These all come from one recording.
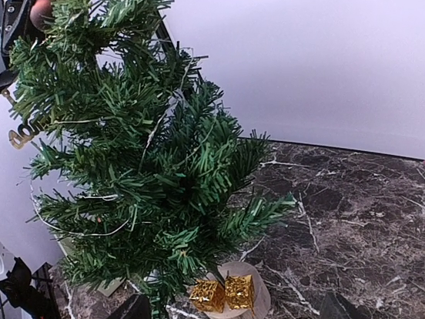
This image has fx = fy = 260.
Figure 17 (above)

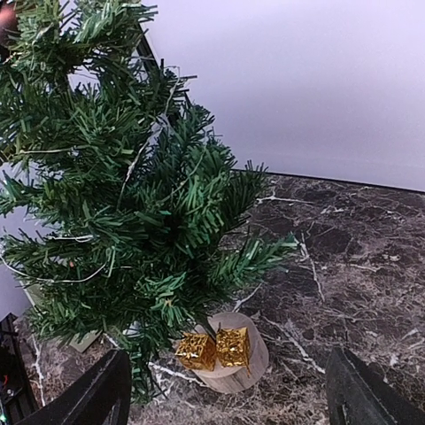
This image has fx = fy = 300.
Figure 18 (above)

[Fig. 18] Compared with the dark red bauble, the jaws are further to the right in the image.
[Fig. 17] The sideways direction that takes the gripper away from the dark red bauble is right.
